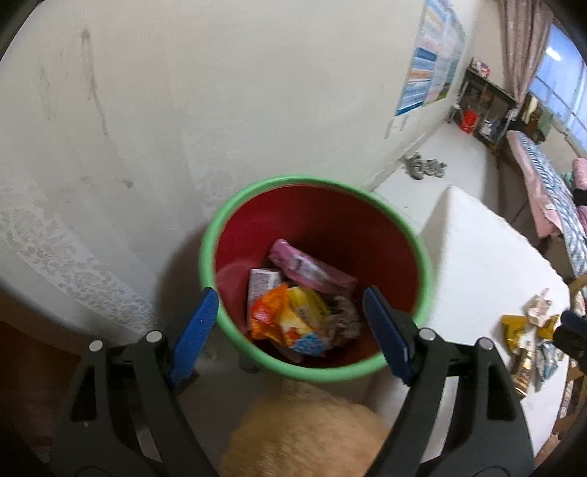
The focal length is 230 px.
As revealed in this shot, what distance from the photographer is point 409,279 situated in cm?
23.0

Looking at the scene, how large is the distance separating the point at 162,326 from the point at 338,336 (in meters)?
0.389

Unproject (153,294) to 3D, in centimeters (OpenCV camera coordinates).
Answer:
(-25.6, 11.6, 34.7)

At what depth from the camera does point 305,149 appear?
0.425 m

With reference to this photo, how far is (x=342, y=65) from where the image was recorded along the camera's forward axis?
1.062 feet

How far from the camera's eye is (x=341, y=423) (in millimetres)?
121

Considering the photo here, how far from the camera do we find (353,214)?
0.306 m

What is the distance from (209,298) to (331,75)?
0.396m

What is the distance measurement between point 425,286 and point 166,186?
1.051 ft

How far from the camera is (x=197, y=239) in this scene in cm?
35.7

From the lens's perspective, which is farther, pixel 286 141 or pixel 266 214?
pixel 286 141

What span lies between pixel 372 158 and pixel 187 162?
683mm

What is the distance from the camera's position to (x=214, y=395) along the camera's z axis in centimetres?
48.1

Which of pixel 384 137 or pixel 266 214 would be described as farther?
pixel 384 137

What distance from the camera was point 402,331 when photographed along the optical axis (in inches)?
2.84

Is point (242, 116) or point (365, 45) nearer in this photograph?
point (242, 116)

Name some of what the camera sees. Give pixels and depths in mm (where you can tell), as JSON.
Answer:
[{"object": "white table", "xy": [477, 264], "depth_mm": 263}, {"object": "bed", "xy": [550, 191]}, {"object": "white wall", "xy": [219, 91], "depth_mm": 215}, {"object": "pink bag", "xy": [307, 268], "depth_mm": 359}, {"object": "orange snack bag", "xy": [283, 320], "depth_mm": 304}, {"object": "tan fuzzy stool seat", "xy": [303, 433]}]

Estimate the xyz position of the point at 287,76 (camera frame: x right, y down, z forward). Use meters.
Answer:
(-0.007, -0.221, 0.267)
